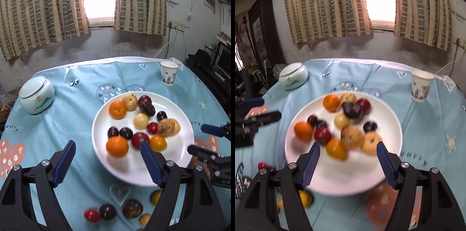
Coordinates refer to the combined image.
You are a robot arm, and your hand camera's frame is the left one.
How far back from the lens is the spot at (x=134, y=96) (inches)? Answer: 11.5 inches.
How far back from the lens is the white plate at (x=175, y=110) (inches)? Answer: 11.1 inches.
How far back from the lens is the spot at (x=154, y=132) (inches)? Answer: 9.5 inches.
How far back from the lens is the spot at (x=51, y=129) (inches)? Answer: 10.1 inches.
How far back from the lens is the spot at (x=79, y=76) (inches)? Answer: 15.9 inches.
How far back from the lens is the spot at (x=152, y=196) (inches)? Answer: 6.7 inches.
